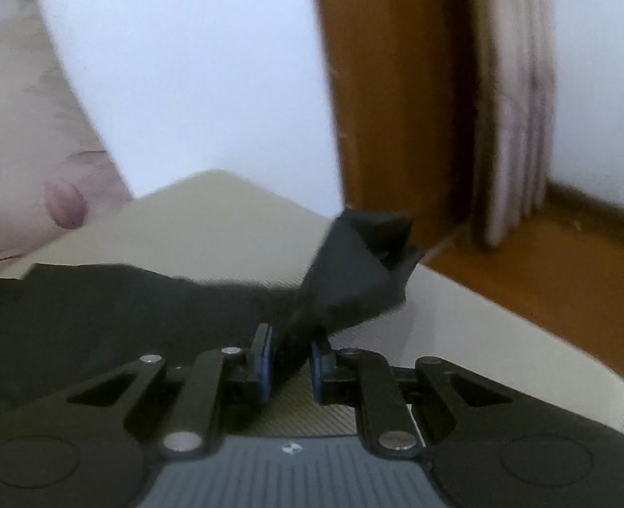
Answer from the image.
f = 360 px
(1) Depth estimate for the spot at (x=365, y=40), please.
Solution: about 0.622 metres
(2) The spot at (x=365, y=5) is less than 1.4 metres from camera, true? Answer yes or no.
Solution: yes
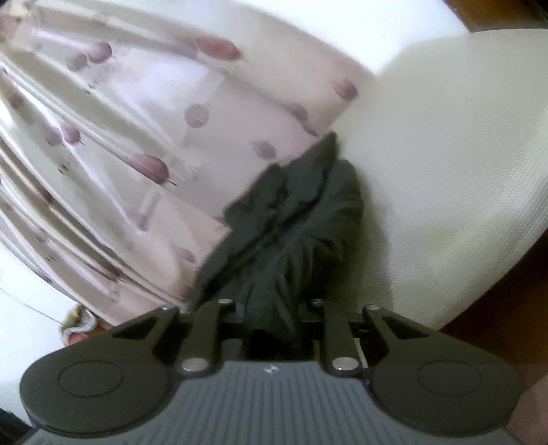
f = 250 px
(3) Depth estimate for the spot at (x=389, y=286), please.
Solution: about 0.192 metres
(4) The spot at (x=71, y=205) is less than 2 metres from camera, true? Answer yes or no.
Solution: yes
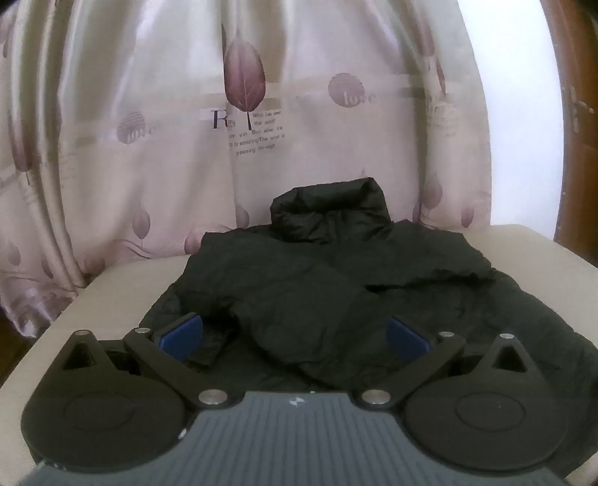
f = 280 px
(5) Depth estimate for the spot at (x=340, y=103), please.
Solution: about 0.521 metres
(6) The spot at (x=187, y=152) is less than 1 metre from camera, true? Answer yes or no.
Solution: yes
